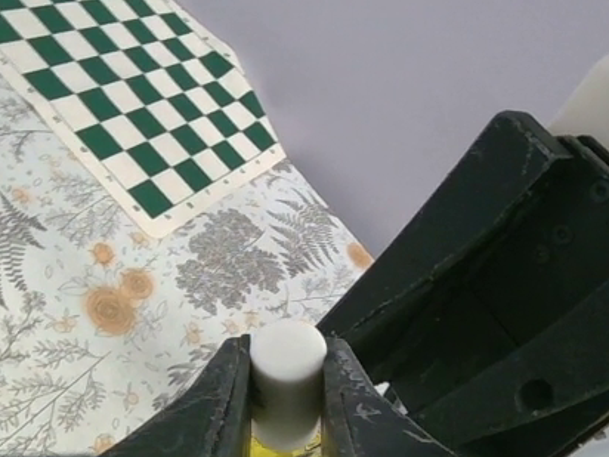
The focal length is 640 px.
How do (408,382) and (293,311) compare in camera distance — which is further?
(293,311)

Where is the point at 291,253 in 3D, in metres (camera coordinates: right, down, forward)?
(-0.014, 0.029, 0.715)

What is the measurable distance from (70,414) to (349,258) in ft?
1.376

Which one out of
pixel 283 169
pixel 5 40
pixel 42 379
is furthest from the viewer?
pixel 283 169

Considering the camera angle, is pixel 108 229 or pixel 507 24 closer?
pixel 108 229

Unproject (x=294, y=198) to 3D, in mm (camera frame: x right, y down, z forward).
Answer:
(-12, -35, 781)

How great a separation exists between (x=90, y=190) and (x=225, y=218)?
0.151 meters

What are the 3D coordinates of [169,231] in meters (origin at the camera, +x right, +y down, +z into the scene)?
(-0.130, 0.003, 0.612)

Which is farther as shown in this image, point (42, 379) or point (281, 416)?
point (42, 379)

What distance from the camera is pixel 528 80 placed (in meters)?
0.711

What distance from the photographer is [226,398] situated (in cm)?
10.0

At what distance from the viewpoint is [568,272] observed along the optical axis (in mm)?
166

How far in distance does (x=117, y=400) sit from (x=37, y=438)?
69 mm

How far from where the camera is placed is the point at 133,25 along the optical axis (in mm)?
776

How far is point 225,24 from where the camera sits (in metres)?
0.852

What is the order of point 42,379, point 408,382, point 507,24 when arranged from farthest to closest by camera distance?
point 507,24
point 42,379
point 408,382

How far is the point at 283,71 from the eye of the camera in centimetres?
83.7

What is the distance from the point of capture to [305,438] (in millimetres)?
139

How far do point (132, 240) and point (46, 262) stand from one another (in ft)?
0.293

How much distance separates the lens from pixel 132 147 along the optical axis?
0.647 metres

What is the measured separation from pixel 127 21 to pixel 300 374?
0.736 metres

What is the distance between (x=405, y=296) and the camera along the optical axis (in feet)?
0.551

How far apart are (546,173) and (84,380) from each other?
398 millimetres
